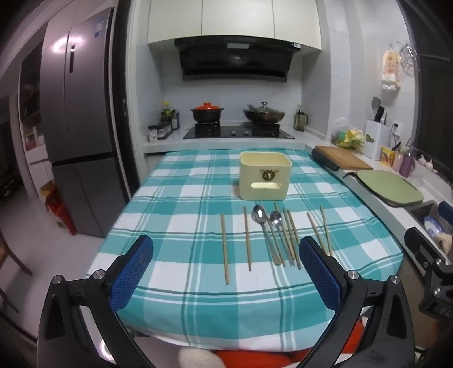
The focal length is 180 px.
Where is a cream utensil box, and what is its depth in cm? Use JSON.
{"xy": [265, 173], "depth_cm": 50.5}
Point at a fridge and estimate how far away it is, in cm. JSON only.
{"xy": [81, 138], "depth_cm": 85.3}
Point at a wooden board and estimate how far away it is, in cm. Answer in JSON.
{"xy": [343, 157], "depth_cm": 72.0}
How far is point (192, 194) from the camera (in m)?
0.589
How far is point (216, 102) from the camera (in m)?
1.384
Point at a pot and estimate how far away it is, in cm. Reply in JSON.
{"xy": [206, 114], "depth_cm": 112.3}
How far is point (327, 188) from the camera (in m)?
0.611
